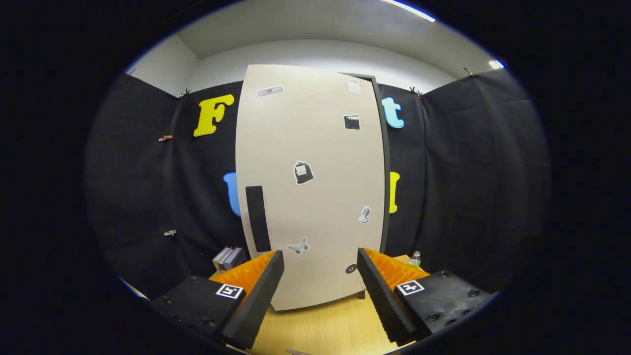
I want to know how far the surface at (208, 260) is from the surface at (216, 227). Give it in inches. Leave out the unit.
=> 12.7
Give me the range from the camera to the surface at (451, 226). Give it in inches. Leave out the unit.
=> 30.2
In terms of distance from the camera, by what margin does the surface at (409, 235) exceed the surface at (216, 227) (inches)? Leave out the unit.
=> 9.7
Now determine: the surface at (215, 140) or the surface at (394, 221), which is farther from the camera?
=> surface at (394, 221)
